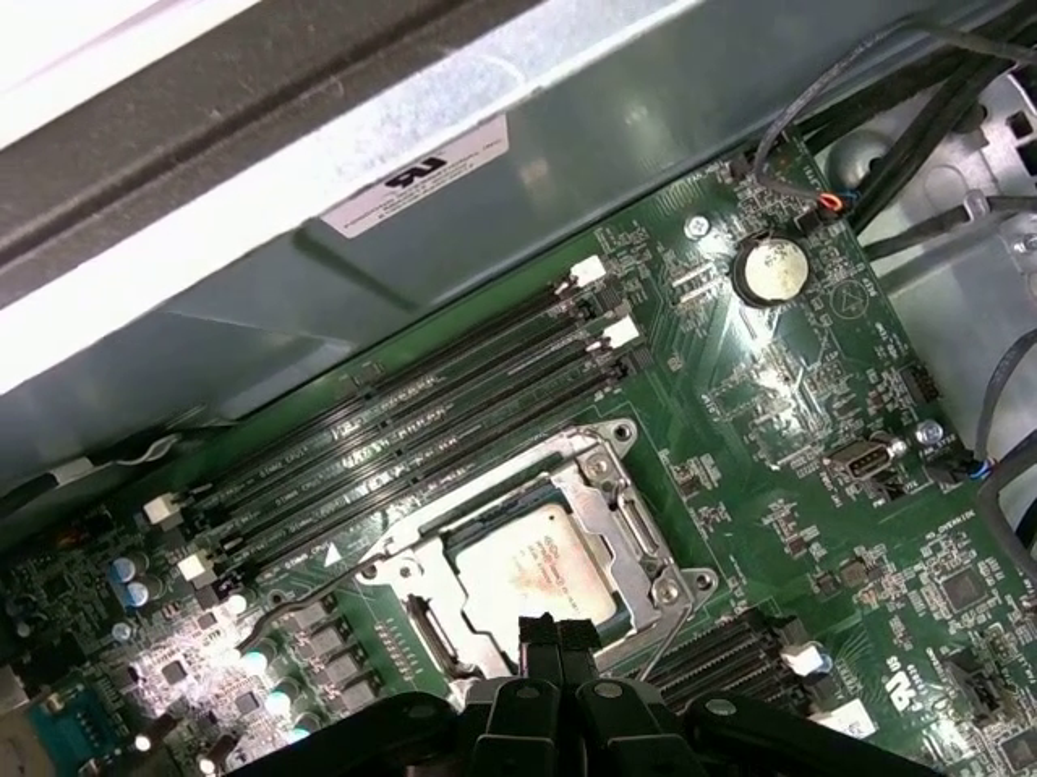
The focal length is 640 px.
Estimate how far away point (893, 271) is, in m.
0.22
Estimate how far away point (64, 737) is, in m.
0.20
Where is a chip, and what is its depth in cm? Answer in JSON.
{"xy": [963, 590], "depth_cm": 20.9}
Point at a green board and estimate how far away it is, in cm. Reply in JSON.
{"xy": [747, 397], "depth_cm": 20.7}
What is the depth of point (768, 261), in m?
0.20
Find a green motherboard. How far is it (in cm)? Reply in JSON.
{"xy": [674, 436], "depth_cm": 20.8}
